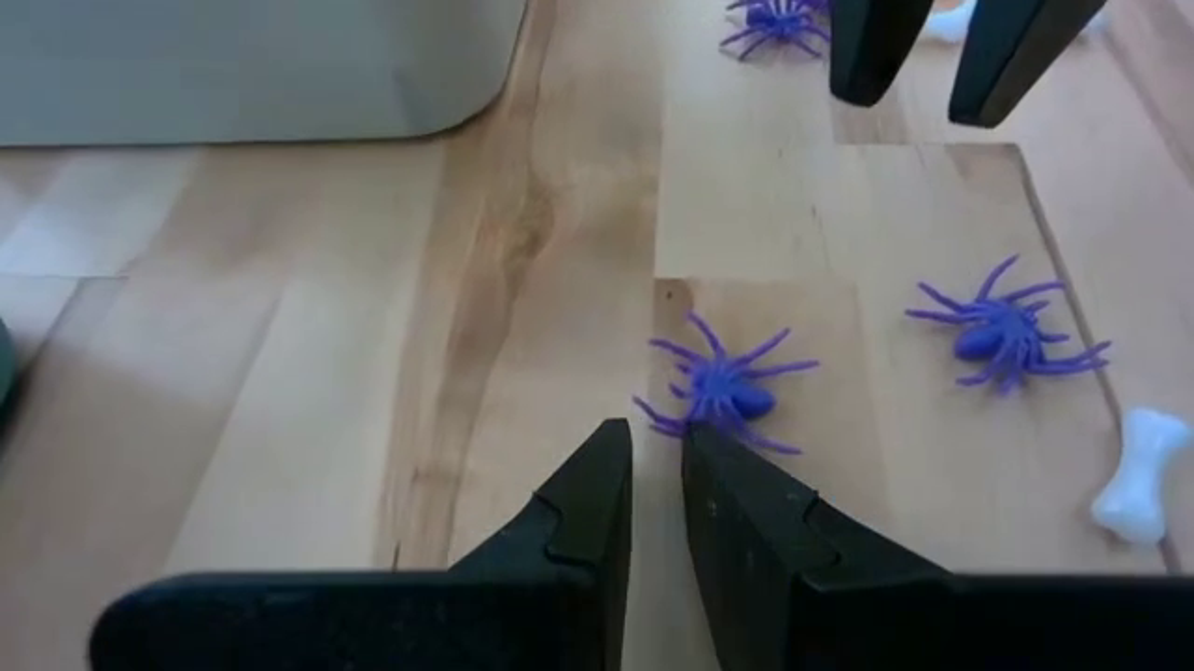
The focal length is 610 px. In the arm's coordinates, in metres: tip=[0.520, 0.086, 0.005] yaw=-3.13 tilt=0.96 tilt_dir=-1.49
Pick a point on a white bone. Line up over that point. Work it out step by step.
White bone: at (1125, 509)
Where the gripper would land: (658, 457)
Gap right in the picture: about 0.077 m
Gap up in the picture: about -0.014 m
Picture right, in the arm's axes = (cos(yaw), sin(yaw)) = (cos(-3.13), sin(-3.13)) = (-1.000, -0.012)
Picture up, in the arm's axes = (-sin(yaw), cos(yaw)) = (0.012, -1.000)
Move = gap right * picture right + gap up * picture up = 0.077 * (-1.000, -0.012) + (-0.014) * (0.012, -1.000) = (-0.077, 0.013) m
Target = tip + move = (0.520, 0.086) + (-0.077, 0.013) = (0.443, 0.099) m
Distance to move = sqrt((-0.077)^2 + 0.013^2) = 0.078 m
Lined up before moving (within 0.02 m)? 0.078 >= 0.02, so no
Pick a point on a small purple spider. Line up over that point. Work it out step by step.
Small purple spider: at (722, 394)
Where the gripper would land: (658, 457)
Gap right in the picture: about 0.013 m
Gap up in the picture: about 0.012 m
Picture right, in the arm's axes = (cos(yaw), sin(yaw)) = (cos(-3.13), sin(-3.13)) = (-1.000, -0.012)
Picture up, in the arm's axes = (-sin(yaw), cos(yaw)) = (0.012, -1.000)
Move = gap right * picture right + gap up * picture up = 0.013 * (-1.000, -0.012) + 0.012 * (0.012, -1.000) = (-0.013, -0.012) m
Target = tip + move = (0.520, 0.086) + (-0.013, -0.012) = (0.507, 0.074) m
Distance to move = sqrt((-0.013)^2 + (-0.012)^2) = 0.018 m
Lined up before moving (within 0.02 m)? 0.018 < 0.02, so yes
